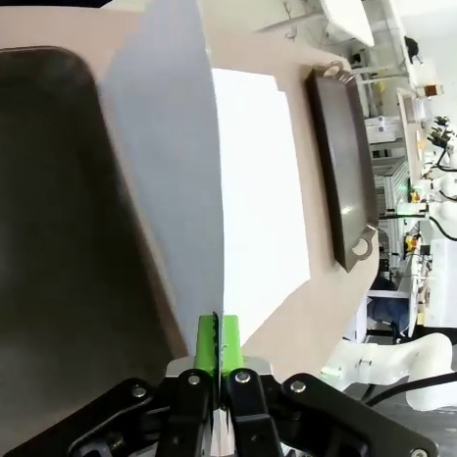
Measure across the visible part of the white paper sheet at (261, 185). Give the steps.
Actual size ≈ 32.4 cm
Opposite edges: (256, 75), (267, 315)
Size in pixels = √((267 − 256)² + (315 − 75)²) = 240 px
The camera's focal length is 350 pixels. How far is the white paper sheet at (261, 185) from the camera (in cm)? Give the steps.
Depth = focal length × actual size ÷ size in pixels = 350 × 32.4 ÷ 240 = 47.2 cm
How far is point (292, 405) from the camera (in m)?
0.09
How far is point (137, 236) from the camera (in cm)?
25.8
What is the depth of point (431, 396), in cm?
62.6
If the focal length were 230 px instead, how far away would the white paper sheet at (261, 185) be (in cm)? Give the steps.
Depth = focal length × actual size ÷ size in pixels = 230 × 32.4 ÷ 240 = 31.1 cm
